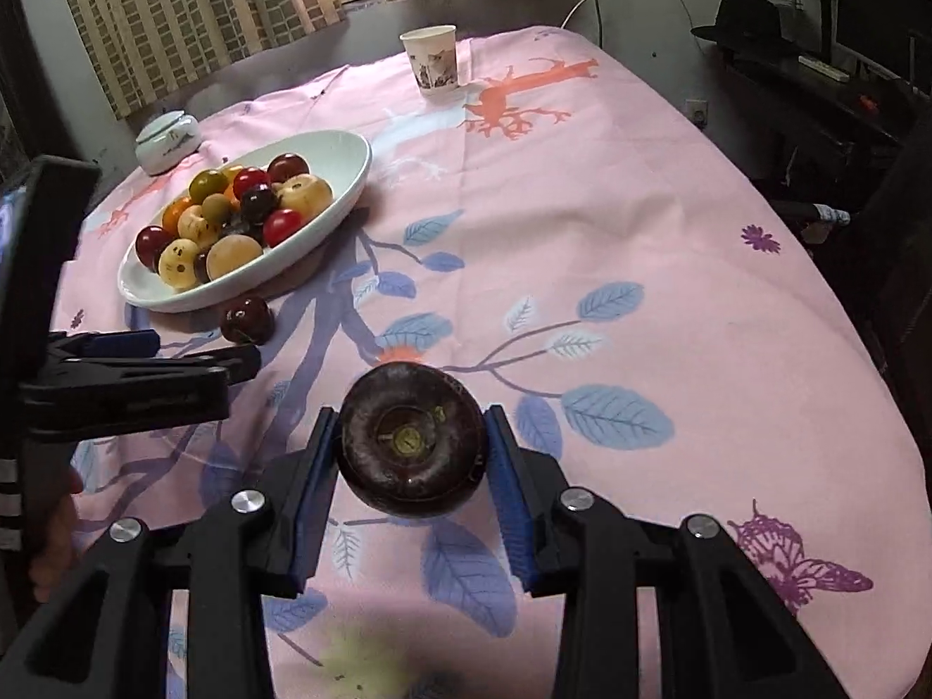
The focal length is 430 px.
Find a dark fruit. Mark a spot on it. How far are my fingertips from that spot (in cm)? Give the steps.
Where the fingertips would meet: pixel (418, 429), depth ≈ 12.9 cm
Dark fruit: pixel (414, 435), depth ≈ 10.8 cm
Ahead = object depth − fingertip depth = 10.8 − 12.9 = -2.1 cm
Right of the fingertips ≈ -0.1 cm
Down from the fingertips ≈ -0.4 cm
Total distance = √(ahead² + right² + down²) = √((-2.1)² + (-0.1)² + (-0.4)²) = 2.1 cm
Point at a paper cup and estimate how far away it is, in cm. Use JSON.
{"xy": [429, 48], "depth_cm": 46.6}
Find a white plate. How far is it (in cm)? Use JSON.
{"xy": [336, 155], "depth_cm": 39.7}
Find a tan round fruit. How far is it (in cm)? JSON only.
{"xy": [234, 251], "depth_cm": 27.1}
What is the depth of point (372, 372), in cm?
11.9
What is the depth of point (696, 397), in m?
0.15
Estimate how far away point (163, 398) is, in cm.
13.5
